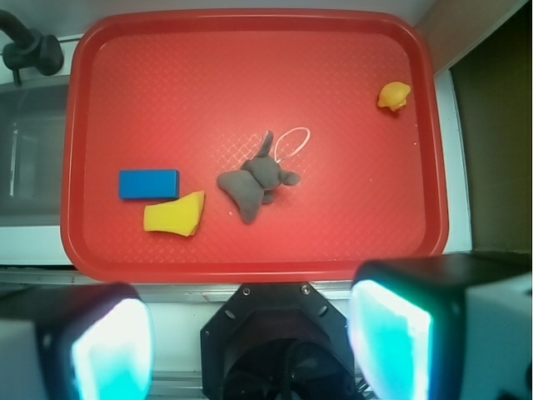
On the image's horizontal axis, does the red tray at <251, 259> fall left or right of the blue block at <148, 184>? right
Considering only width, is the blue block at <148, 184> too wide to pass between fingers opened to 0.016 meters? yes
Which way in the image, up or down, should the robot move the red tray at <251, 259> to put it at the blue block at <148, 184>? up
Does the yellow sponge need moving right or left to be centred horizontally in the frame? right
